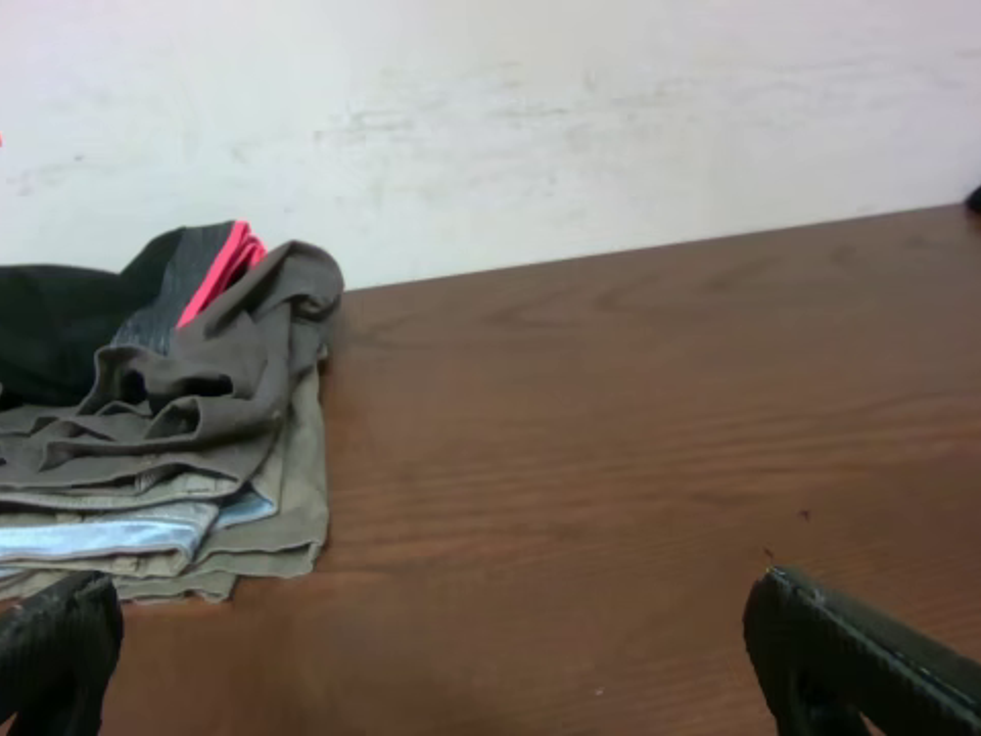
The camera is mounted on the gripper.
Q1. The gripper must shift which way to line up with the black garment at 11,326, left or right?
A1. Left

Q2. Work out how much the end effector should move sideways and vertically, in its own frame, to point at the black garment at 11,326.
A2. 25.7 cm left, 7.9 cm down

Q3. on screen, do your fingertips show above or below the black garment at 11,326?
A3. Below

